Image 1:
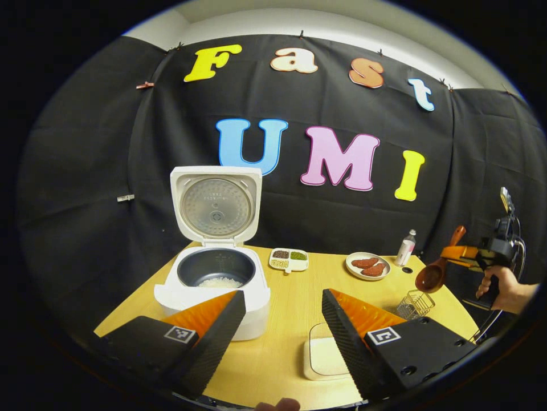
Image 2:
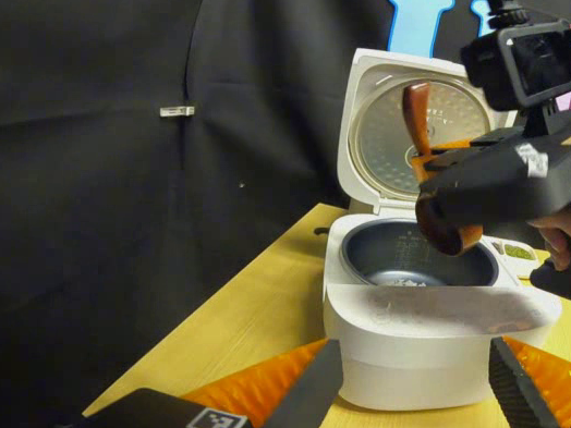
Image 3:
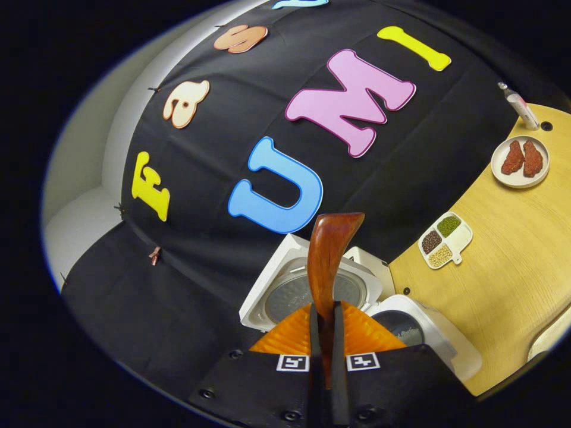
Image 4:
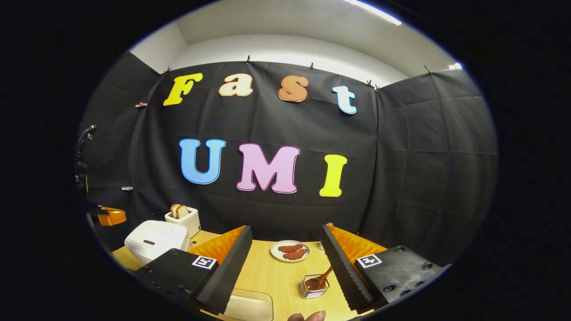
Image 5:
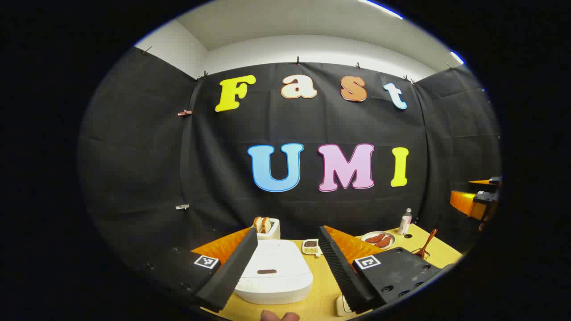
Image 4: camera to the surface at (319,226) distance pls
Close to 853 millimetres.
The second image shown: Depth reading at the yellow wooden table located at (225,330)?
Roughly 460 millimetres from the viewpoint.
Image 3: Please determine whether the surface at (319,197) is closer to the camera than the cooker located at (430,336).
no
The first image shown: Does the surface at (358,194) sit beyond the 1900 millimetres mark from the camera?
no
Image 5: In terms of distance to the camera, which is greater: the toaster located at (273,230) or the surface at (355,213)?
The surface at (355,213) is more distant.
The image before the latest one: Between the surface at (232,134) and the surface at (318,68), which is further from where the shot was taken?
My answer is the surface at (318,68).
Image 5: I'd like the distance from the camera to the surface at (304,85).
I'd say 799 millimetres.
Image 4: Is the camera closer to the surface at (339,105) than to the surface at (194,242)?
no
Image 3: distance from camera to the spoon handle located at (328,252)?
The depth is 107 millimetres.
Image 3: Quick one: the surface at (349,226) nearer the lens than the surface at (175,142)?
yes
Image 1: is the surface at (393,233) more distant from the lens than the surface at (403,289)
yes
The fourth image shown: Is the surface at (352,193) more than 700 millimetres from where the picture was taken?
yes
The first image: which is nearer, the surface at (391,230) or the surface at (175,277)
The surface at (175,277) sits closer.
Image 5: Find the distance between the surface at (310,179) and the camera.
Looks like 785 millimetres.
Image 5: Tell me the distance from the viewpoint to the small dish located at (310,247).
Close to 620 millimetres.
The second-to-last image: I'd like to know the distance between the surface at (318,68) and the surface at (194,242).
They're about 1642 millimetres apart.
